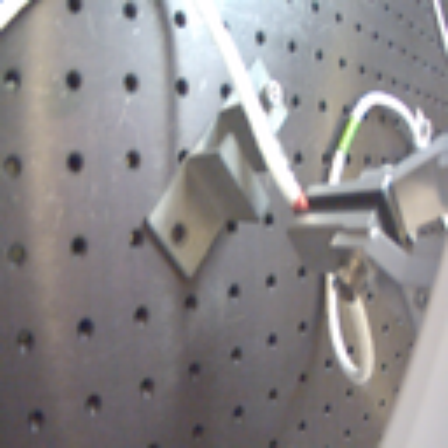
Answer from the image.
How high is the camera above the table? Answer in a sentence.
The camera is at 14.0 cm.

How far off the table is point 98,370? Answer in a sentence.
Its height is 0.0 cm.

